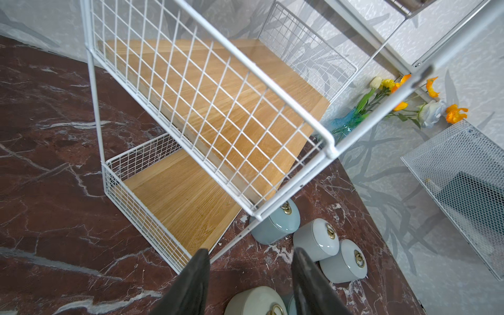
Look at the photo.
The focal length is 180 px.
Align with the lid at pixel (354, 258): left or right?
Right.
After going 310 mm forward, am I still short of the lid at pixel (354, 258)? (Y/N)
N.
